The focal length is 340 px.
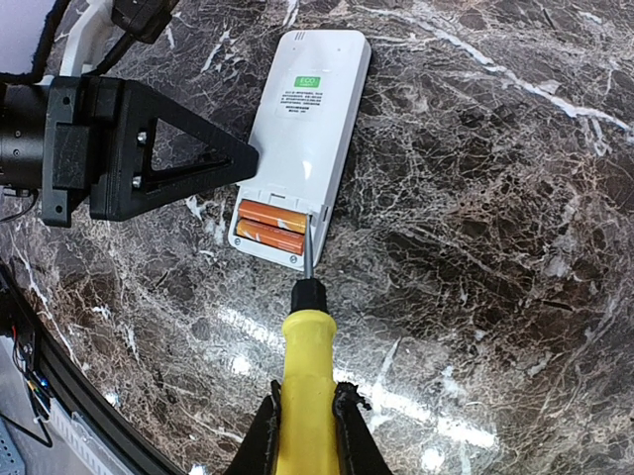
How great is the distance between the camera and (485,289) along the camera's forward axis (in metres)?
0.15

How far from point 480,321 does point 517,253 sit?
0.04 m

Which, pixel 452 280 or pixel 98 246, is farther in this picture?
pixel 98 246

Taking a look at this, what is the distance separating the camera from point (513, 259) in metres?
0.14

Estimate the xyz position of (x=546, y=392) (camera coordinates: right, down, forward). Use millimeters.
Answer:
(122, 79, 131)

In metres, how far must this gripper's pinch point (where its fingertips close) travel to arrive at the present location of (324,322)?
0.03

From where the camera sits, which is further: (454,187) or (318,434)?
(454,187)

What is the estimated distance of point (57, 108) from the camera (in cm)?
10.2

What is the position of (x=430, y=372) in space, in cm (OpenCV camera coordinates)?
(6.2, 6.8, 15.6)

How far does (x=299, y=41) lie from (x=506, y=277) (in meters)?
0.17

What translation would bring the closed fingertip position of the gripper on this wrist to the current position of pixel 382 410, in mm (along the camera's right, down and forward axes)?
(40, 41, 70)

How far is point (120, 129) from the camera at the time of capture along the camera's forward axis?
13.3 cm

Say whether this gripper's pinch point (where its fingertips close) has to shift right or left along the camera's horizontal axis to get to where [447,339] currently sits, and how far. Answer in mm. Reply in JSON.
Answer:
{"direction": "right", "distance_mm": 69}

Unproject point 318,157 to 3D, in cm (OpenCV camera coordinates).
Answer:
(0.6, -4.1, 16.9)

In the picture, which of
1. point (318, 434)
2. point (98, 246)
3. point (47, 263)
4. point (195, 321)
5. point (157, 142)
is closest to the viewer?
point (318, 434)

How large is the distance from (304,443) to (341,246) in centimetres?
11.9

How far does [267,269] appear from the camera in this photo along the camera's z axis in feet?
0.64

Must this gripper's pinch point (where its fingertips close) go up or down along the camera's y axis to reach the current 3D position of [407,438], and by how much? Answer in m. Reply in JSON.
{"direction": "down", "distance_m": 0.057}

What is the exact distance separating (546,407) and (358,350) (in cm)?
10.9

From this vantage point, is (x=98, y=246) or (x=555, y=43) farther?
(x=98, y=246)

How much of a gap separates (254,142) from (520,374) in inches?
7.44

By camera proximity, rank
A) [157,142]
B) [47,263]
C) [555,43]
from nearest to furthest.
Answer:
1. [555,43]
2. [157,142]
3. [47,263]

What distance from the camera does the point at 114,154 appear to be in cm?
13.6

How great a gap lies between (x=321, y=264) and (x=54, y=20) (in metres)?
0.18

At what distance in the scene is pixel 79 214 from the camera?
27.9cm

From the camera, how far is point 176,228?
0.736 feet

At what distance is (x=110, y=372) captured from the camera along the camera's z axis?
0.25 meters
